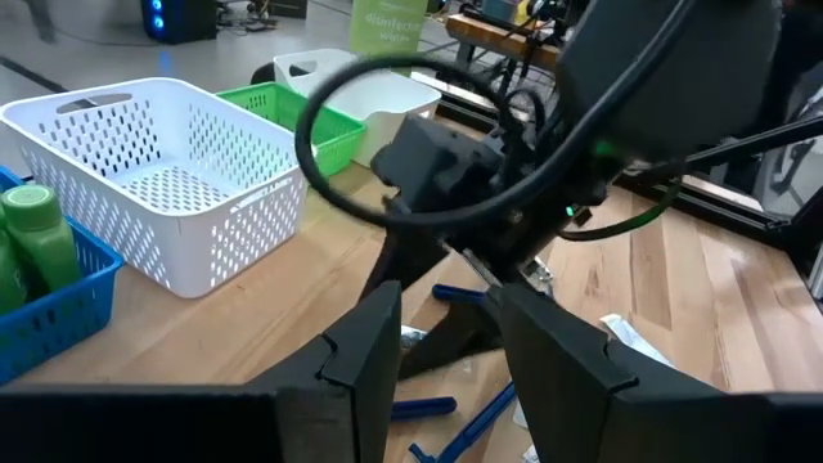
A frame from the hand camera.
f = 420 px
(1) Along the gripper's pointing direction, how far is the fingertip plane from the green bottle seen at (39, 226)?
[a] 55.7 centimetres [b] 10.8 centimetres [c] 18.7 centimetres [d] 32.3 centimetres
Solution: b
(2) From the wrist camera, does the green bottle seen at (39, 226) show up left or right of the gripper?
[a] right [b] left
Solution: b
